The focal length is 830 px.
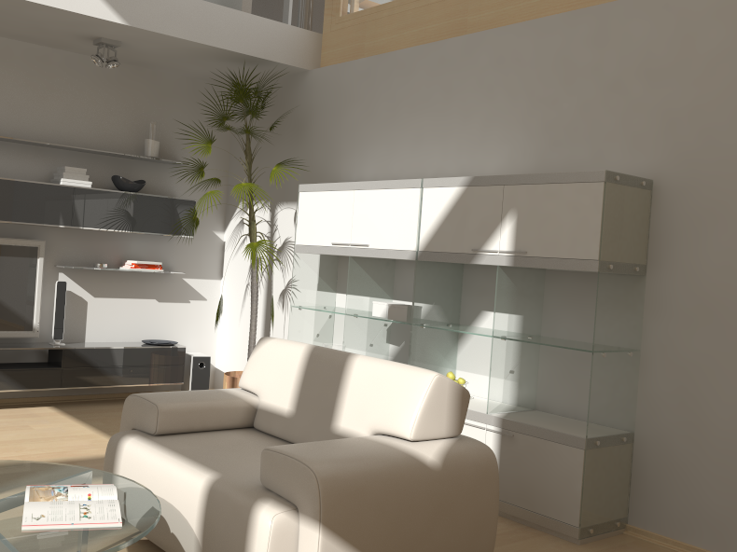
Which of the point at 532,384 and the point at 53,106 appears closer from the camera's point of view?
the point at 532,384

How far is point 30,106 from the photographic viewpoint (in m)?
6.05

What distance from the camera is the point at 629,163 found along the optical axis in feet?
14.0

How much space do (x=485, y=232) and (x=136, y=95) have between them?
352 cm

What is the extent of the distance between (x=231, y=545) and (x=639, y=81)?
3004 mm

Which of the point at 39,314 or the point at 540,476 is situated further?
the point at 39,314

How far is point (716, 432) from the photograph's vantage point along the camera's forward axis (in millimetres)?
3881

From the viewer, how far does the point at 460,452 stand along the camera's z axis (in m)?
3.18

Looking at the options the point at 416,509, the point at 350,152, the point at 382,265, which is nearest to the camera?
the point at 416,509

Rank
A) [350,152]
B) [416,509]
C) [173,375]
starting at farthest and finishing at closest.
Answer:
[173,375] → [350,152] → [416,509]

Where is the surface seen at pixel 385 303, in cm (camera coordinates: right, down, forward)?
(11, 17, 515)

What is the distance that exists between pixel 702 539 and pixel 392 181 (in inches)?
99.0

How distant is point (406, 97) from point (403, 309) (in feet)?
4.91

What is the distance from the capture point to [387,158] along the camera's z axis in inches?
222

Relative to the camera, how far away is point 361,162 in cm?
585

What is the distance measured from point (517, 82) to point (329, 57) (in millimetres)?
1988

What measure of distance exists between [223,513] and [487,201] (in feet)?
7.52

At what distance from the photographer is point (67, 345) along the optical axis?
6165 mm

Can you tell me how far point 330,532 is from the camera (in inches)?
107

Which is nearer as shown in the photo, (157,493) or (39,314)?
(157,493)

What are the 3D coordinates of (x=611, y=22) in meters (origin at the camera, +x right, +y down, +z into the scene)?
(1.27, -1.32, 4.38)

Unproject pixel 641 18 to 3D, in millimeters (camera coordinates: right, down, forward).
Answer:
(1378, -1305, 4247)

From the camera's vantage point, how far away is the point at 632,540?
4.08 m
